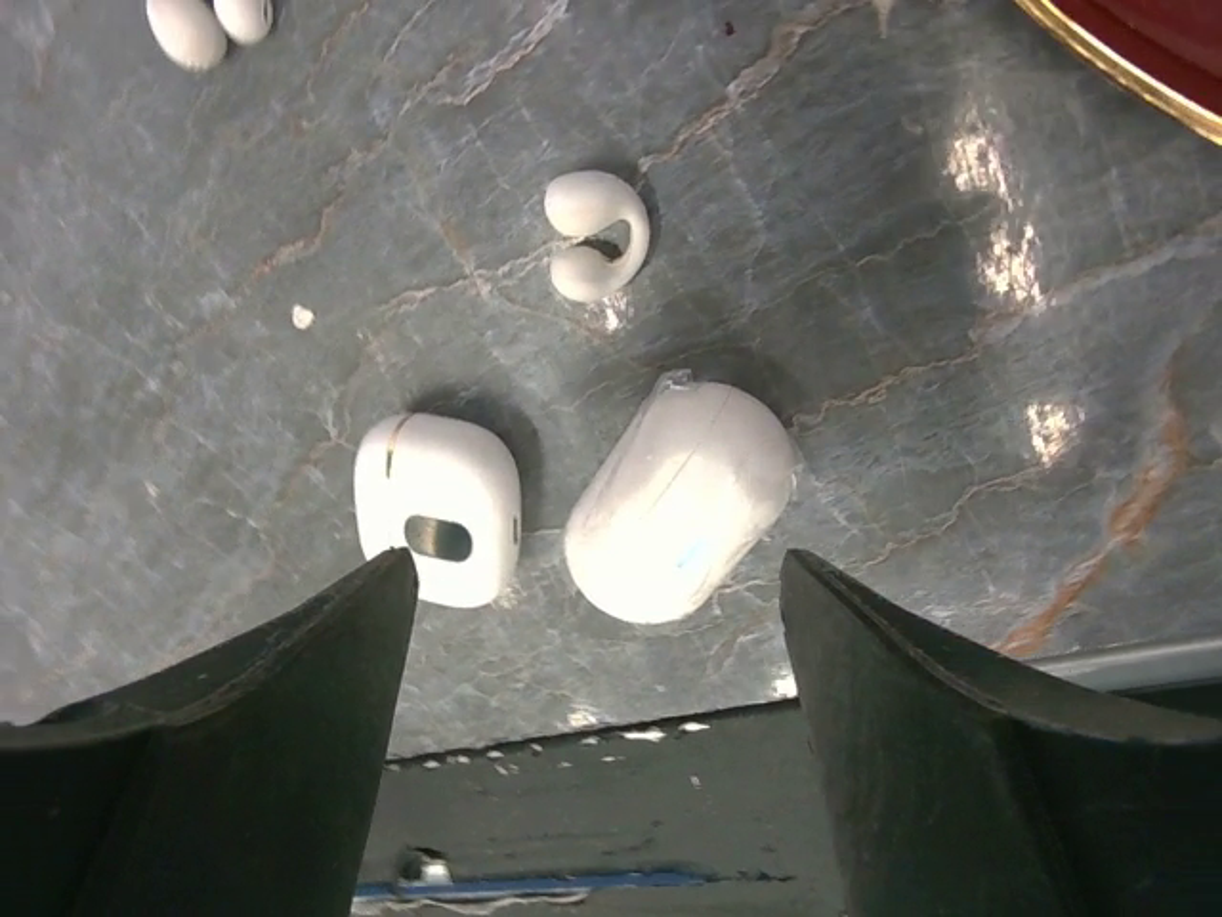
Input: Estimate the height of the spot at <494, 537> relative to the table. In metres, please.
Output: It's 0.020 m up.
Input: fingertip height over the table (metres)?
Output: I'd estimate 0.048 m.
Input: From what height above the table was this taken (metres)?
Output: It's 0.168 m up.
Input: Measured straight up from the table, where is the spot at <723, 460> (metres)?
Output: Its height is 0.024 m.
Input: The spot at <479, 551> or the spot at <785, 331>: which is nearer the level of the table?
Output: It's the spot at <785, 331>.
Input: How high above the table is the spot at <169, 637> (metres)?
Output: It's 0.000 m up.
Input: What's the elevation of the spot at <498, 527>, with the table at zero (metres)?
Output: It's 0.018 m up.
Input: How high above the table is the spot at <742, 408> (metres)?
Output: It's 0.016 m up.
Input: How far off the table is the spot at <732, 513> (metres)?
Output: It's 0.024 m up.
